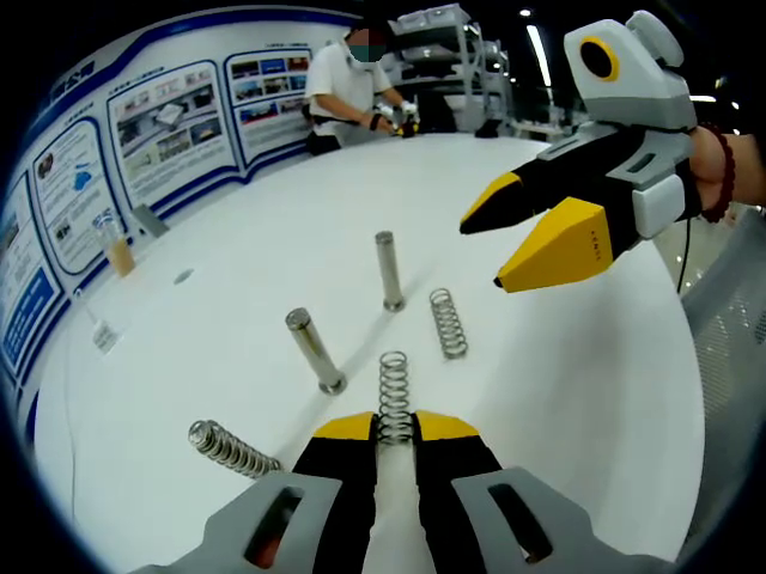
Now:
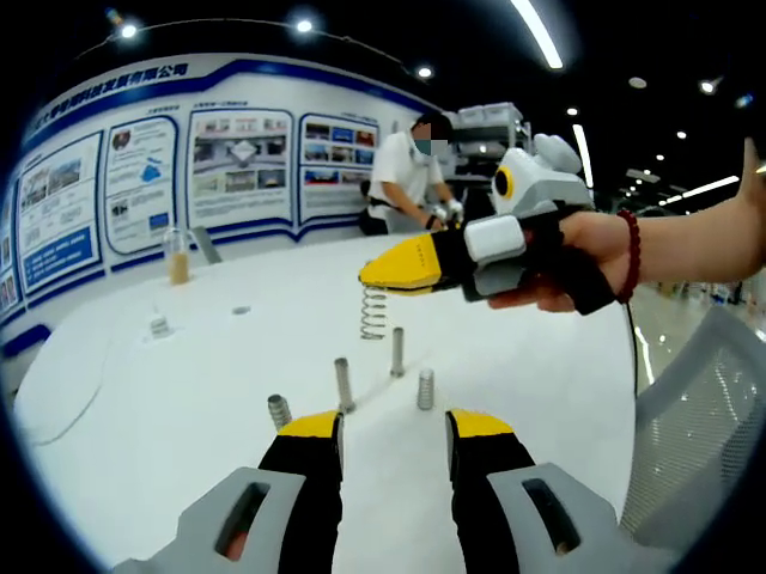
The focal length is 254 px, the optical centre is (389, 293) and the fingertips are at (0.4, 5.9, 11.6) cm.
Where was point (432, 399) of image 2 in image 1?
[461, 336]
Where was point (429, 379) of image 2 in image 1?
[446, 304]
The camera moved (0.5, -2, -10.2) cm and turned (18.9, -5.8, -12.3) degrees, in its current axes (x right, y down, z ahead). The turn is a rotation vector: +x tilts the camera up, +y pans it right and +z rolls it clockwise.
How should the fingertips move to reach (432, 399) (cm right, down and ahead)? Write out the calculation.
Match in image 1: (461, 336)
Lens distortion: too large to triangulate
Depth ~ 23.4 cm
Right of the camera ~ 4.3 cm
Down from the camera ~ 10.5 cm
Offset = (right, down, depth) - fingertips = (4.3, 10.5, 23.4) - (0.4, 5.9, 11.6) = (3.9, 4.6, 11.8) cm
Between the fingers? no
